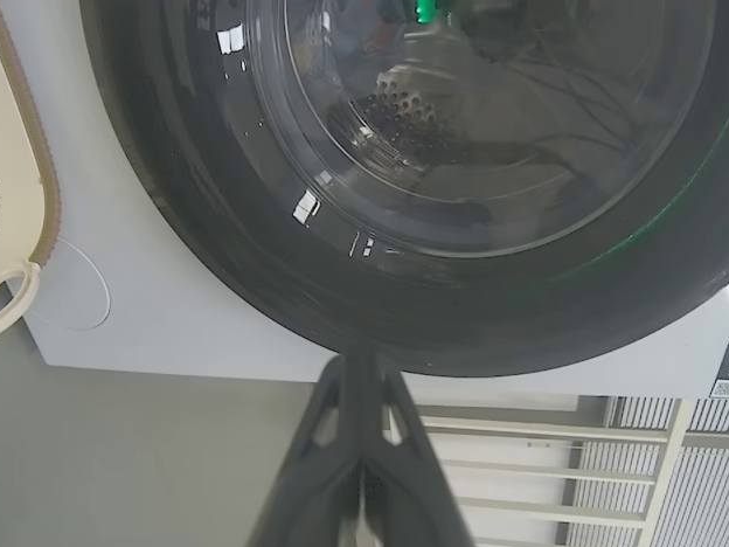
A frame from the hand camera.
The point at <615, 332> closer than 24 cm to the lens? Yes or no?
no

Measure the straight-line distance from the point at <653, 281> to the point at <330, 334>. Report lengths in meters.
0.233 m

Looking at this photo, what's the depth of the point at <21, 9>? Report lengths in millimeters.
394 mm

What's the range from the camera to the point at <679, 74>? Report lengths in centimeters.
33.7 cm

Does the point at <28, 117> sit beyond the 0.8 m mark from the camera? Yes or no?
no

